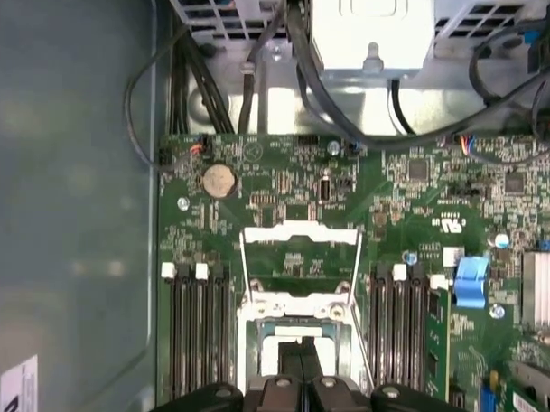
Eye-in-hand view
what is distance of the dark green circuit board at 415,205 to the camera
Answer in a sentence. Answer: From the viewpoint of this photo, the dark green circuit board at 415,205 is 21.9 cm away.
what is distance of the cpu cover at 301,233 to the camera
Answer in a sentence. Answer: From the viewpoint of this photo, the cpu cover at 301,233 is 21.8 cm away.
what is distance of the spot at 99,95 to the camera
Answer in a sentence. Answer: From the viewpoint of this photo, the spot at 99,95 is 16.3 cm away.
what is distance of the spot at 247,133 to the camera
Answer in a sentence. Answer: From the viewpoint of this photo, the spot at 247,133 is 22.7 cm away.
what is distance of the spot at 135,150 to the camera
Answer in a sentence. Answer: From the viewpoint of this photo, the spot at 135,150 is 20.1 cm away.
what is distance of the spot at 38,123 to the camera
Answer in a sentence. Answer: From the viewpoint of this photo, the spot at 38,123 is 12.1 cm away.
